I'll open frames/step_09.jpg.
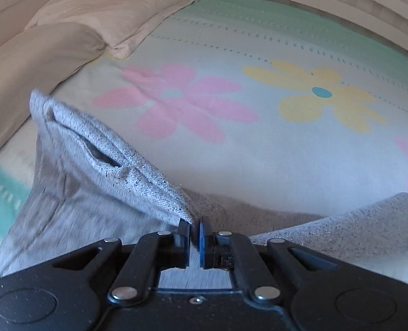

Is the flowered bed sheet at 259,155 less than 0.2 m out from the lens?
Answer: No.
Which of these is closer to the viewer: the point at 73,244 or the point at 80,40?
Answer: The point at 73,244 is closest.
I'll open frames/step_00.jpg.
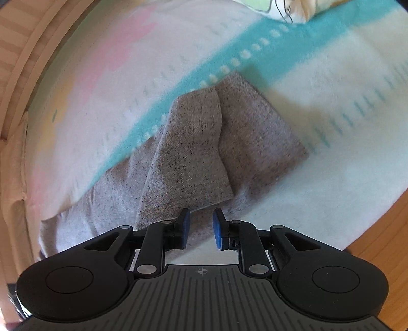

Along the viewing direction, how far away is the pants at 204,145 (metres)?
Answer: Roughly 0.196 m.
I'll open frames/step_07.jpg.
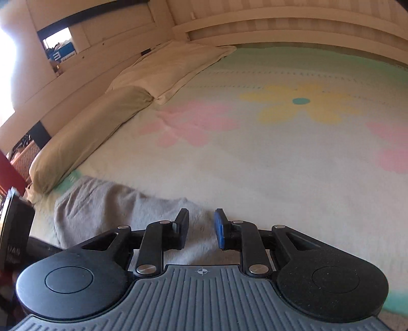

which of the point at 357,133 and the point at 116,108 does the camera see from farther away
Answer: The point at 116,108 sits farther back.
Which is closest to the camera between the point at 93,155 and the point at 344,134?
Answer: I'd say the point at 344,134.
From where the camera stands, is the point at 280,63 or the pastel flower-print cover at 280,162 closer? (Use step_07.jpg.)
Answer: Looks like the pastel flower-print cover at 280,162.
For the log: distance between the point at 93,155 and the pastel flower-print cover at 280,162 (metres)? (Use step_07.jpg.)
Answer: They're about 0.602 m apart.
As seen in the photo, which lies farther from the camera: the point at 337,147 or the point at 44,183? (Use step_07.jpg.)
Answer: The point at 44,183, by depth.
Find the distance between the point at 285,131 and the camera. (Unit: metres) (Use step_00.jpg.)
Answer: Roughly 0.168 m from the viewpoint.
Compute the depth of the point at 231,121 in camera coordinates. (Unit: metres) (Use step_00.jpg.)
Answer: Depth: 0.197 m.
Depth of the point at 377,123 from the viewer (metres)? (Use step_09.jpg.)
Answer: About 0.483 m.
